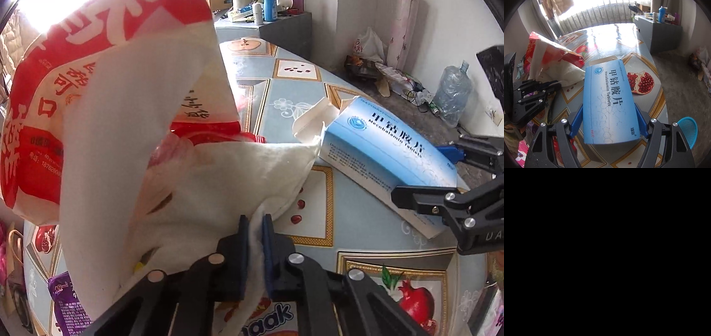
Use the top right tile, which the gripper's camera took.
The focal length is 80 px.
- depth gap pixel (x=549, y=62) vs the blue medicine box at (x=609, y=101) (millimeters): 60
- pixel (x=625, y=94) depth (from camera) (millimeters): 99
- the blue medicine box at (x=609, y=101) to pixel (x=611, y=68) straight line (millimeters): 52
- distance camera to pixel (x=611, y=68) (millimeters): 123
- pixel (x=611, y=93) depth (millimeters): 103
